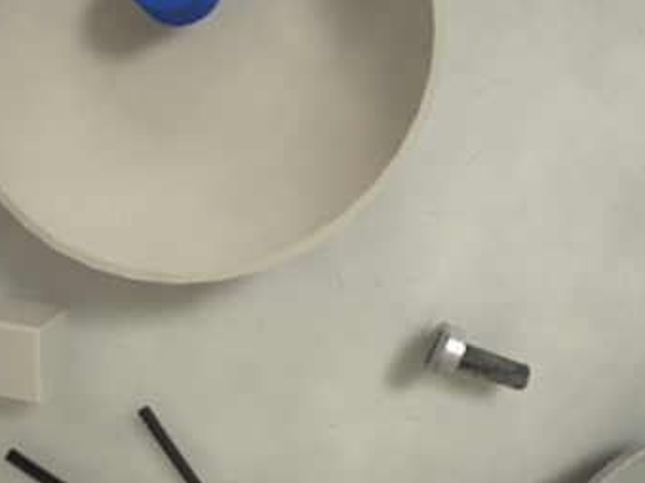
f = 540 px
Give me the depth of the point at x=501, y=396. A rough figure will do. Tell me briefly. Answer: Estimated at 194 mm.
Need depth of the block at x=19, y=348 from the camera. A rough figure will do. Tell me briefly. Answer: 152 mm.
From this vantage point, how far off is the bolt at x=470, y=360? A rough figure will do. Answer in a sentence. Answer: The camera is 176 mm from the bolt at x=470, y=360.
hey which is further back, the point at x=390, y=444 or the point at x=52, y=96
Tell me briefly. Answer: Farther: the point at x=390, y=444
How far off is the point at x=217, y=263 from whoever took this picture? A rough figure will do. Answer in a sentence. Answer: I'd say 150 mm.
Camera distance of the point at x=27, y=381? A rough figure will do. Tell me briefly. Answer: Estimated at 154 mm.
